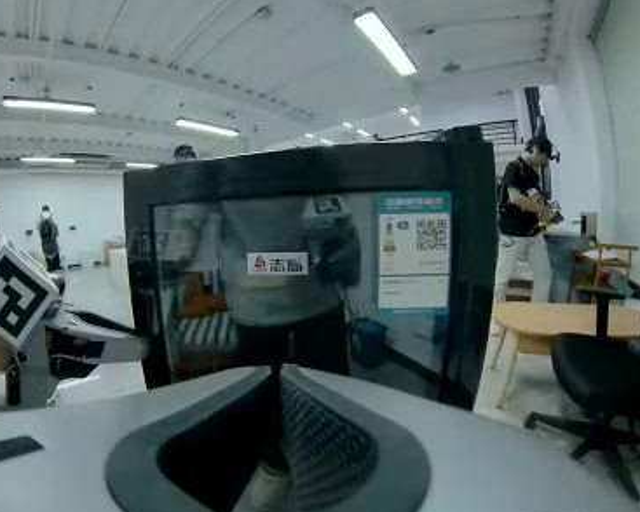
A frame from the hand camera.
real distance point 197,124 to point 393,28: 2.99 metres
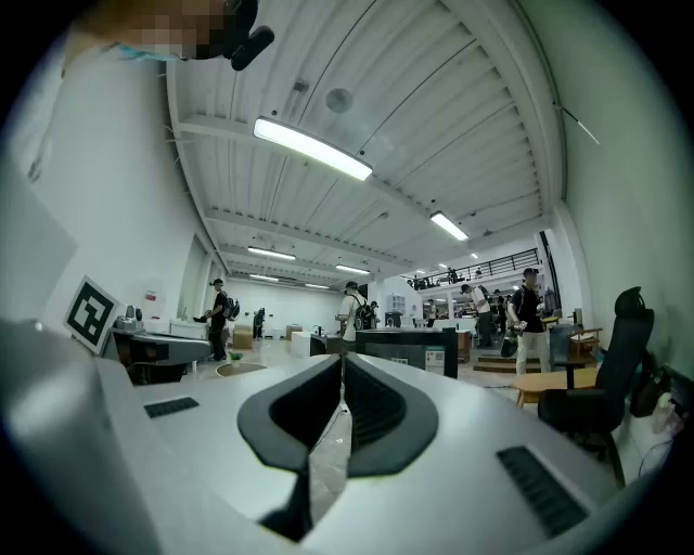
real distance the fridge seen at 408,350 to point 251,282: 5.89 metres
